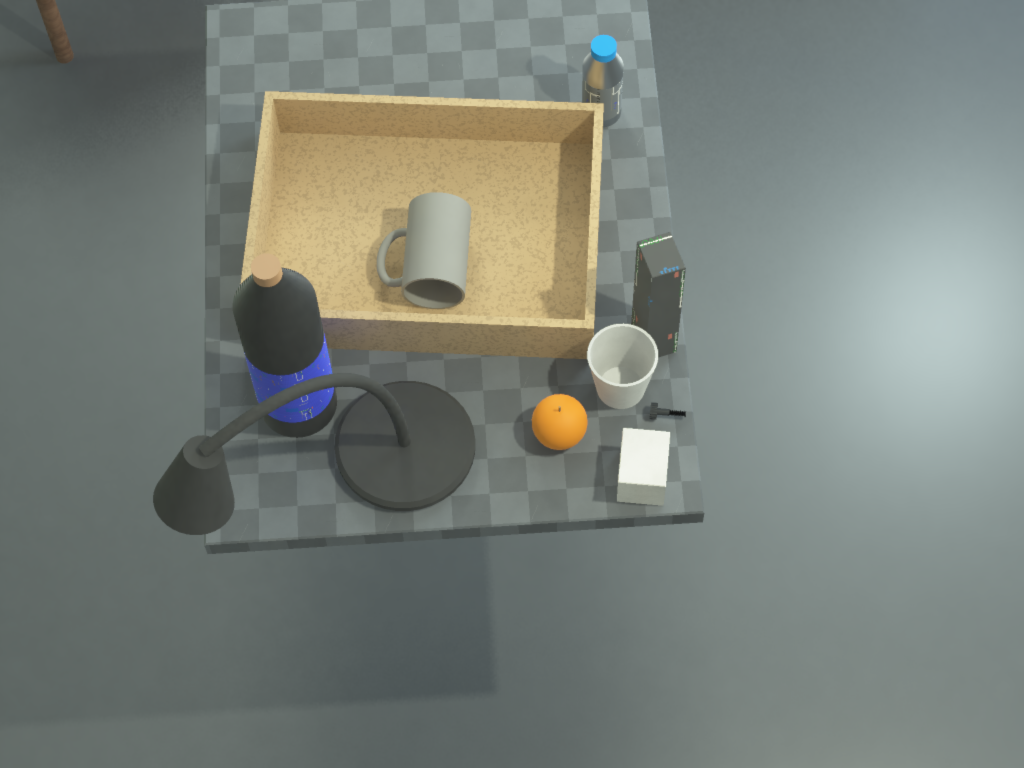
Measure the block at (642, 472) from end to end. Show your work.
Actual span ~ 8.1 cm
Opposite edges: (640, 503), (646, 430)
Span in pixels = sqrt((646 - 640)**2 + (503 - 430)**2) = 73 px
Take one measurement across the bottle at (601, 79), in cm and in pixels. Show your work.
Actual span ~ 4.7 cm
Opposite edges: (582, 79), (622, 81)
Span in pixels = sqrt((622 - 582)**2 + (81 - 79)**2) = 40 px
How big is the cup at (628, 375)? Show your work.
Actual span ~ 9.1 cm
Opposite edges: (614, 325), (636, 403)
Span in pixels = sqrt((636 - 614)**2 + (403 - 325)**2) = 81 px
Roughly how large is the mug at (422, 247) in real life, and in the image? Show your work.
Actual span ~ 13.0 cm
Opposite edges: (418, 305), (427, 193)
Span in pixels = sqrt((427 - 418)**2 + (305 - 193)**2) = 112 px
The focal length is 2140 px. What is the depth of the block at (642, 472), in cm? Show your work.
Depth = focal length * actual span / span in pixels = 2140 * 8.1 / 73 = 237.5 cm
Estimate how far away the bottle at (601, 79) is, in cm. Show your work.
Depth = focal length * actual span / span in pixels = 2140 * 4.7 / 40 = 251.4 cm
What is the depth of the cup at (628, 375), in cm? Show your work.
Depth = focal length * actual span / span in pixels = 2140 * 9.1 / 81 = 240.4 cm
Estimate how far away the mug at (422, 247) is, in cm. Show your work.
Depth = focal length * actual span / span in pixels = 2140 * 13.0 / 112 = 248.4 cm
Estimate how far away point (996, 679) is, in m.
2.937
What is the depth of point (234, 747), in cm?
291.2
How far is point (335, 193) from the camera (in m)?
2.552
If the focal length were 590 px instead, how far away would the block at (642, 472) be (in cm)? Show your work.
Depth = focal length * actual span / span in pixels = 590 * 8.1 / 73 = 65.5 cm
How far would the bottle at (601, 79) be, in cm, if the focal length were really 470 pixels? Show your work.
Depth = focal length * actual span / span in pixels = 470 * 4.7 / 40 = 55.2 cm
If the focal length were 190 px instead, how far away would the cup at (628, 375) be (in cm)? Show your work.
Depth = focal length * actual span / span in pixels = 190 * 9.1 / 81 = 21.3 cm
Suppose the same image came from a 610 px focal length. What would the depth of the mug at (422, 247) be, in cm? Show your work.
Depth = focal length * actual span / span in pixels = 610 * 13.0 / 112 = 70.8 cm
